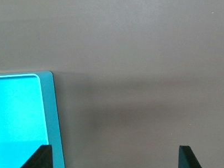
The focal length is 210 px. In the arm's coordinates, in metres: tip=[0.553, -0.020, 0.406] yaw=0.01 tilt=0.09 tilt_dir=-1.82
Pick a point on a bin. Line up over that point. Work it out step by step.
Bin: at (54, 122)
Where the gripper would land: (130, 65)
Error right in the picture ≈ -0.200 m
Error up in the picture ≈ -0.141 m
Picture right, in the arm's axes = (cos(yaw), sin(yaw)) = (cos(0.01), sin(0.01)) = (1.000, 0.010)
Picture up, in the arm's axes = (-sin(yaw), cos(yaw)) = (-0.010, 1.000)
Move = error right · picture right + error up · picture up = -0.200 · (1.000, 0.010) + (-0.141) · (-0.010, 1.000) = (-0.199, -0.143) m
Goal = tip + move = (0.553, -0.020) + (-0.199, -0.143) = (0.354, -0.163) m
Length of the move = √((-0.199)² + (-0.143)²) = 0.245 m
Lined up before moving (within 0.02 m)? 0.245 ≥ 0.02, so no
